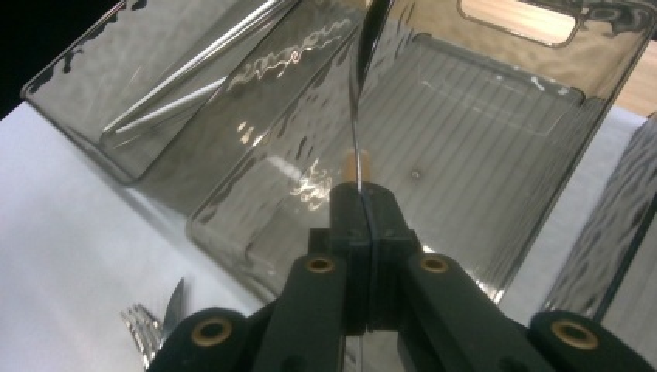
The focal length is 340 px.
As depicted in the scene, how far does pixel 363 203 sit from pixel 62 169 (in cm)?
34.8

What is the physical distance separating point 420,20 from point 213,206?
9.41 inches

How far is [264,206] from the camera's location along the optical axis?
24.7cm

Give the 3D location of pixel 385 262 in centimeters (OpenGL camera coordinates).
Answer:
(1.3, -1.8, -7.9)

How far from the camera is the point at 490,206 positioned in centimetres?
23.8

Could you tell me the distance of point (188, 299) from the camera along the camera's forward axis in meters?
0.250

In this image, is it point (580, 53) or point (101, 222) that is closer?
point (580, 53)

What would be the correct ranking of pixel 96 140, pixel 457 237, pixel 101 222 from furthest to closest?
1. pixel 96 140
2. pixel 101 222
3. pixel 457 237

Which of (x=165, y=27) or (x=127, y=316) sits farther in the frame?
(x=165, y=27)

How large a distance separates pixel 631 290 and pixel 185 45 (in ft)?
1.391

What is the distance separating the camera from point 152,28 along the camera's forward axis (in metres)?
0.317

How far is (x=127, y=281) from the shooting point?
265mm

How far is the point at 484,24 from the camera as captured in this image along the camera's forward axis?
266 millimetres

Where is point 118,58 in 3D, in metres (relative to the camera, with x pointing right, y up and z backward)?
(-0.191, 0.117, -0.305)

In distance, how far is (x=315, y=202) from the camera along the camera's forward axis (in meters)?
0.263

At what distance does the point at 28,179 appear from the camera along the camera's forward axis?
32.5 cm

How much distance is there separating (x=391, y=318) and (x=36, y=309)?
0.321m

